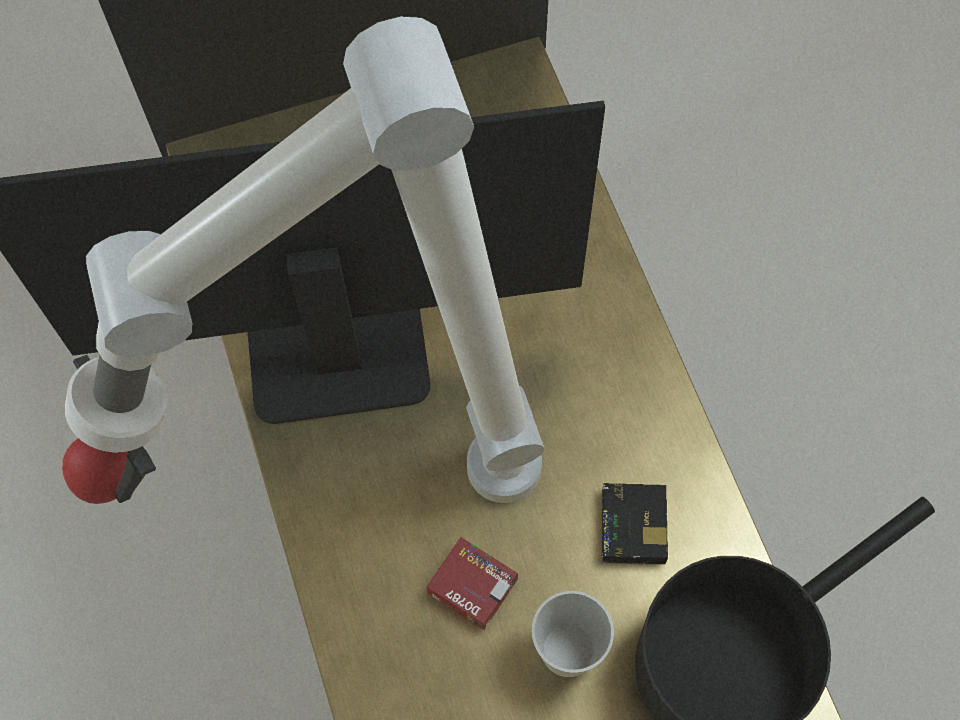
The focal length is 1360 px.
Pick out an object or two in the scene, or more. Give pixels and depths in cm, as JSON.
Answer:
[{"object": "monitor", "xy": [319, 256], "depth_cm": 145.1}]

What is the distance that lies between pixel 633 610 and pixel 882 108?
1.636 meters

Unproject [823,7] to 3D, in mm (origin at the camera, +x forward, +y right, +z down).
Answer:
(2937, 744, -763)

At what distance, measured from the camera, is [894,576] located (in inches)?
95.56

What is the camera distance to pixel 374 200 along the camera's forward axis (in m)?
1.383

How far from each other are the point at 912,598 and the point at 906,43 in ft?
3.972

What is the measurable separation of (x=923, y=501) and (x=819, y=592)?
152mm

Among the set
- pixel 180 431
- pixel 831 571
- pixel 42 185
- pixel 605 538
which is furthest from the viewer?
pixel 180 431

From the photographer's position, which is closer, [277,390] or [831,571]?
[831,571]

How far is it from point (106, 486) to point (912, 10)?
228.5cm

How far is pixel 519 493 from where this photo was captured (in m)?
1.605

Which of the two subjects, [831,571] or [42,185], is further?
[831,571]

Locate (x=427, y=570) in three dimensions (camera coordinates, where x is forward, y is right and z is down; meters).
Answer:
(1.598, -0.062, 0.248)

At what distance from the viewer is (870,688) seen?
234.7 cm

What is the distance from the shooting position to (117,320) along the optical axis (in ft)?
3.356

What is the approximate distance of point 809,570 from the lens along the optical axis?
243.3cm

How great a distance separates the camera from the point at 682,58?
2.886m

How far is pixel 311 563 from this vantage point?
160.2cm
